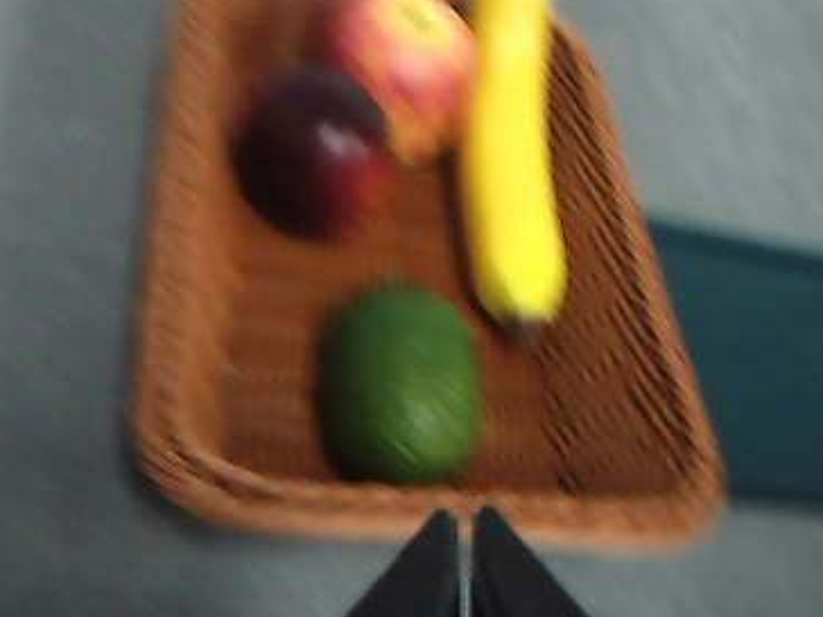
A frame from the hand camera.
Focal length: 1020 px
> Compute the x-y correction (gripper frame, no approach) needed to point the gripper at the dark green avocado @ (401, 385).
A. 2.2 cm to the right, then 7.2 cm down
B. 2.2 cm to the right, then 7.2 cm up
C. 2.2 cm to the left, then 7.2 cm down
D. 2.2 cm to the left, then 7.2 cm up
C
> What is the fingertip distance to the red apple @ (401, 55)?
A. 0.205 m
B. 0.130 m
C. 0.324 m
C
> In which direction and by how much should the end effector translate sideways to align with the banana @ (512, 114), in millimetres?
19 mm to the right
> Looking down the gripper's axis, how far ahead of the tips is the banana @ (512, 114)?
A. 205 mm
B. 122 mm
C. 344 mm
C
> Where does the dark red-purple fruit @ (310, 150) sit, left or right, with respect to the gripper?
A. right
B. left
B
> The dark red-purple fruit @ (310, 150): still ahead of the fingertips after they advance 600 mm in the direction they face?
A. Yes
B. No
B
